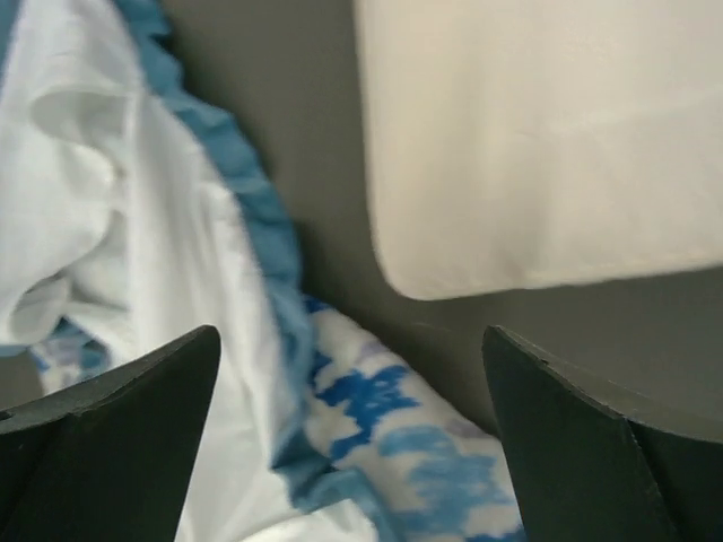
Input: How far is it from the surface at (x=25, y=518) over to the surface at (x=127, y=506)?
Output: approximately 0.029 m
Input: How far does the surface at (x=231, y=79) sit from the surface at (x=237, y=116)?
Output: approximately 0.035 m
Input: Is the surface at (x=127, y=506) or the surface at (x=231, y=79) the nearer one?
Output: the surface at (x=127, y=506)
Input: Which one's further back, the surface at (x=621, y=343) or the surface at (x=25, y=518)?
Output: the surface at (x=621, y=343)
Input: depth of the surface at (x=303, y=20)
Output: approximately 0.353 m
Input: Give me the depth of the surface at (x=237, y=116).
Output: approximately 0.375 m
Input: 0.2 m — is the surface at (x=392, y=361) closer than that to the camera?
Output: no
